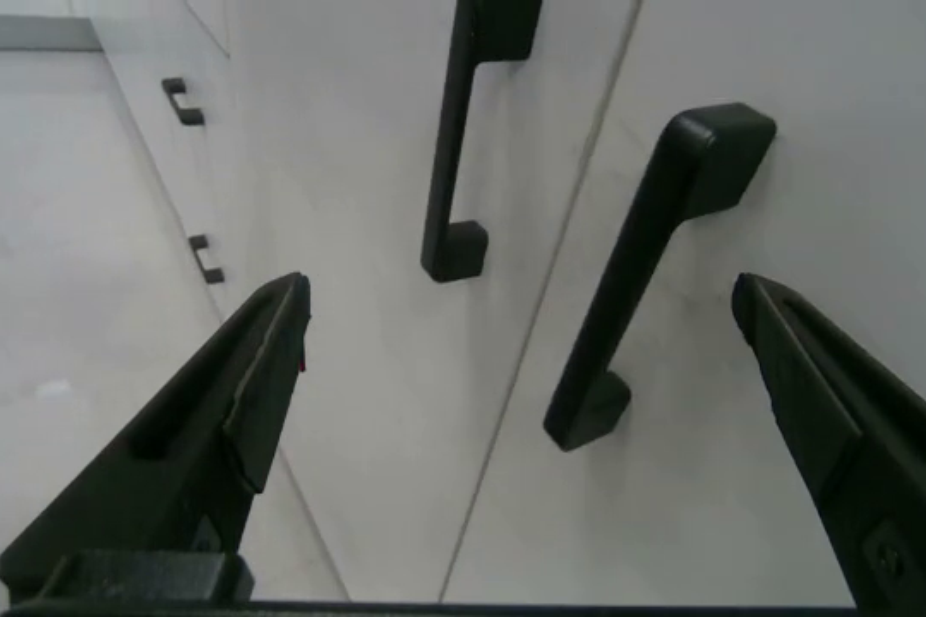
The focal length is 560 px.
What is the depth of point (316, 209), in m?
0.387
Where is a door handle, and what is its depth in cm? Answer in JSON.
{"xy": [715, 137], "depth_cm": 11.2}
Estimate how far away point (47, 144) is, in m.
1.302
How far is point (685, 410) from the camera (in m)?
0.162
